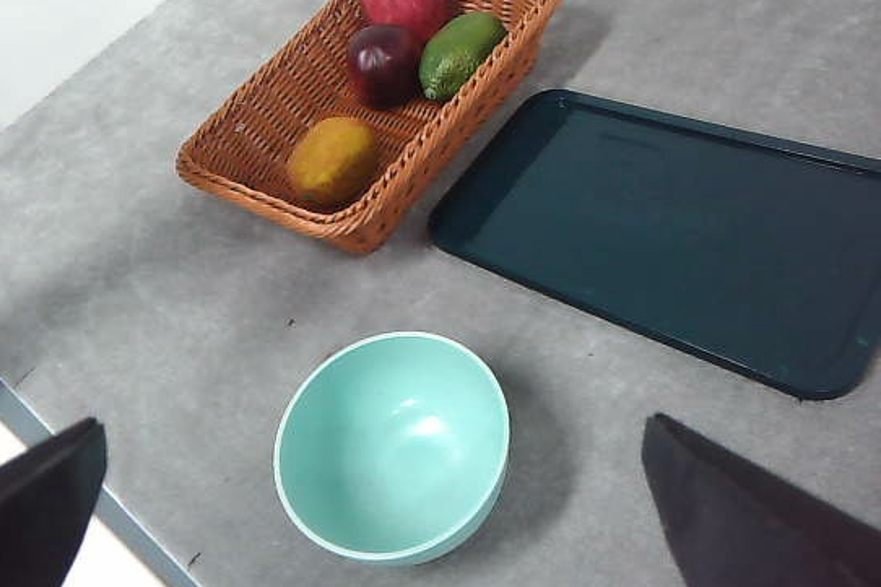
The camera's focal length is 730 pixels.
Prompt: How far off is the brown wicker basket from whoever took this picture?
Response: About 59.3 centimeters from the camera.

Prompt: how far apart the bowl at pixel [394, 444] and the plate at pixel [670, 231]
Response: 21.1 centimeters or so.

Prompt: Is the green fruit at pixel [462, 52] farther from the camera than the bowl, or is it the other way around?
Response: It's the green fruit.

